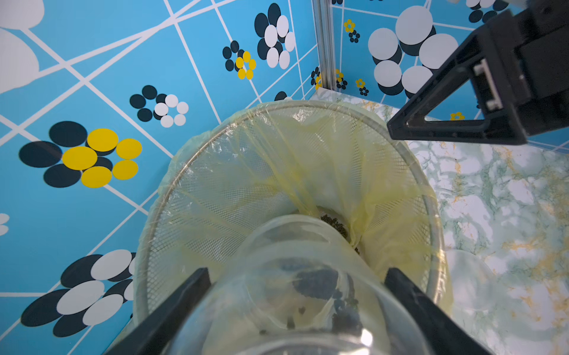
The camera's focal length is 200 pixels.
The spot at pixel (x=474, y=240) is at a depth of 0.368 m.
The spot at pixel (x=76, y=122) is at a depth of 0.259 m.
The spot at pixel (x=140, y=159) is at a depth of 0.335 m.
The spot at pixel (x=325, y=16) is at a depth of 0.547 m.
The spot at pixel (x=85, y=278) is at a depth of 0.339 m.
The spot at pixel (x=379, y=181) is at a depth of 0.225 m.
